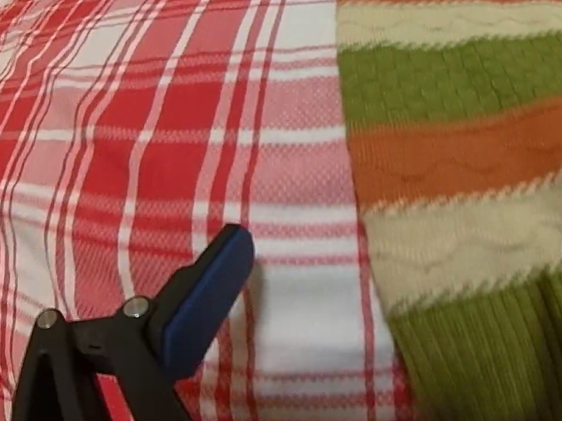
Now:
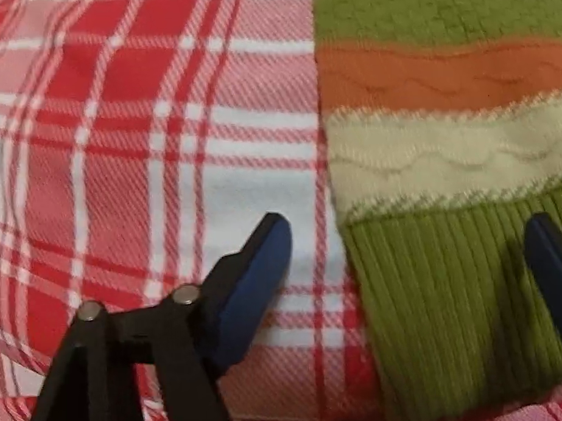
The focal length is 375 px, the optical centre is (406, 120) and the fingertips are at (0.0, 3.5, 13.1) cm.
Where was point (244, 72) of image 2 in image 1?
[277, 166]
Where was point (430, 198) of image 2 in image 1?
[473, 285]
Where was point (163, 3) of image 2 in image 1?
[188, 92]
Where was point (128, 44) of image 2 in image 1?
[158, 139]
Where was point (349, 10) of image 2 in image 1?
[376, 89]
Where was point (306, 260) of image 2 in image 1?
[356, 348]
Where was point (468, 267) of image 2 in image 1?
[512, 346]
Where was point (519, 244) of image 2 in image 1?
out of view
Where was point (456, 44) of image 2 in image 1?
[490, 114]
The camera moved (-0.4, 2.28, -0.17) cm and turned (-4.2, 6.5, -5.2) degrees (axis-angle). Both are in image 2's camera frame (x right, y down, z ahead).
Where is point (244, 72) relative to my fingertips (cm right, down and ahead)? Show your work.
In image 1: (277, 166)
Lens distortion: too large to triangulate
Depth: about 14.5 cm
Right of the camera: about -6.7 cm
Down from the camera: about -2.0 cm
From the fingertips = (right, down, depth) - fingertips = (-6.7, -2.0, 14.5) - (0.0, 3.5, 13.1) = (-6.7, -5.5, 1.4) cm
Between the fingers? no
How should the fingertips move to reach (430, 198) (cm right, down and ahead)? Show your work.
In image 1: (473, 285)
Lens distortion: too large to triangulate
Depth: about 12.9 cm
Right of the camera = (x - centre x) * depth / focal length = (430 - 406) * 12.9 / 375 = 0.8 cm
Down from the camera = (y - centre y) * depth / focal length = (198 - 120) * 12.9 / 375 = 2.7 cm
From the fingertips = (right, down, depth) - fingertips = (0.8, 2.7, 12.9) - (0.0, 3.5, 13.1) = (0.8, -0.8, -0.2) cm
Between the fingers? yes
